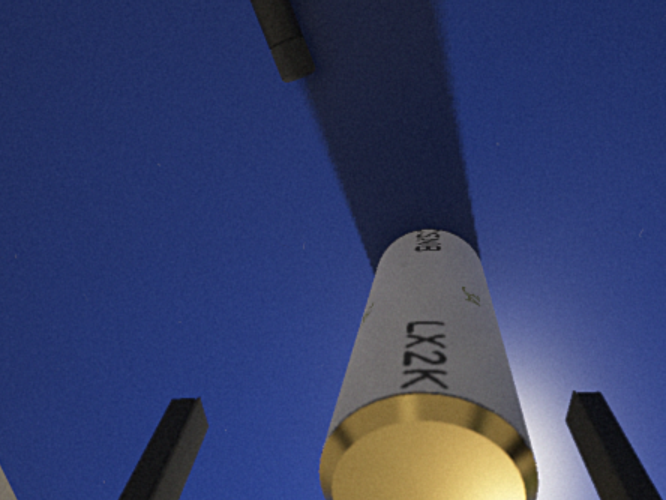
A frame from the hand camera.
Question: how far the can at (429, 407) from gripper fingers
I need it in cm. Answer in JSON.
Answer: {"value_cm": 1.8}

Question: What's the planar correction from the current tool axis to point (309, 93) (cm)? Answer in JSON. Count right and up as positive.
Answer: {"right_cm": -3.3, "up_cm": 5.3}

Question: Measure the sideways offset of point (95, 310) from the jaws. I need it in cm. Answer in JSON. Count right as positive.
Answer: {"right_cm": -16.3}

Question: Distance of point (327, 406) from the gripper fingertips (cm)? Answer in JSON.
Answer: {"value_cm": 16.3}

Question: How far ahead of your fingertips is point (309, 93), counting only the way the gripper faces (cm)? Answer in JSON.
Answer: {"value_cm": 13.4}

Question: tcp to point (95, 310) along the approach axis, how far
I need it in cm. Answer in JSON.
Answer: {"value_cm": 13.2}

